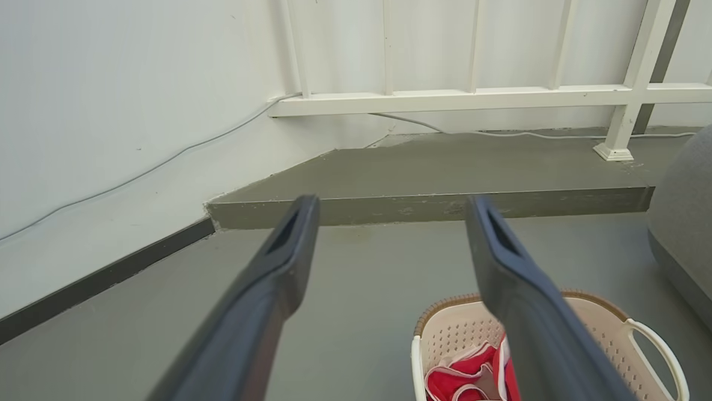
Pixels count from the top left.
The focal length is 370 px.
| sensor-to-pixel column 121, row 151 distance | 0.692 meters |
| spatial distance pixel column 565, row 270 to pixel column 664, row 91 | 0.517 meters |
| farther one between pixel column 411, row 161 and pixel column 142, row 172 | Pixel column 411, row 161 |
| pixel column 565, row 270 observed depth | 0.703 meters |
| pixel column 664, row 91 camera depth | 0.801 meters |
| pixel column 636, row 15 depth estimate | 0.925 meters |
| pixel column 90, row 103 depth from viewpoint | 0.629 meters |
| distance pixel column 142, row 172 to pixel column 90, row 103 | 0.153 meters |
